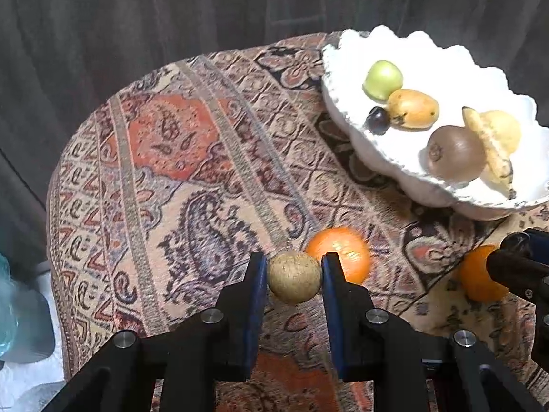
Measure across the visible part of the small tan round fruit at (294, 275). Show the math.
True size ≈ 2.2 cm
Endpoints: (294, 250), (294, 305)
Apparent size = 305 − 250 = 55 px
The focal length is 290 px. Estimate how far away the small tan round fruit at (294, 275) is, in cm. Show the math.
Distance from the camera = focal length × true size / apparent size = 290 × 2.2 / 55 = 11.6 cm
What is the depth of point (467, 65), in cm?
32.6
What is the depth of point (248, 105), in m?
0.305
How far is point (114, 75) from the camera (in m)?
0.358
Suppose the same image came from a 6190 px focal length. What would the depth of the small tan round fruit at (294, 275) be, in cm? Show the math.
Distance from the camera = focal length × true size / apparent size = 6190 × 2.2 / 55 = 247.6 cm
